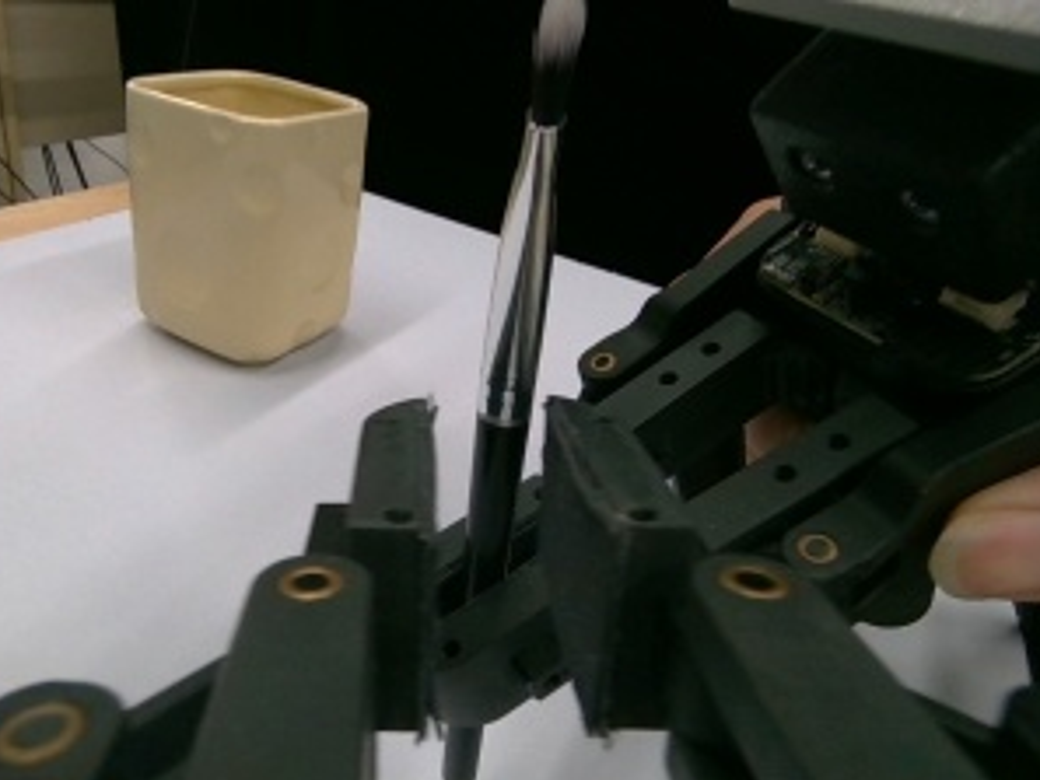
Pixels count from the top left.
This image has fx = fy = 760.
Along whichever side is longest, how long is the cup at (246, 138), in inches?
5.5

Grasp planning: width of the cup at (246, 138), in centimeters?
9.5

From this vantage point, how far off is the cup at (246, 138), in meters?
0.282

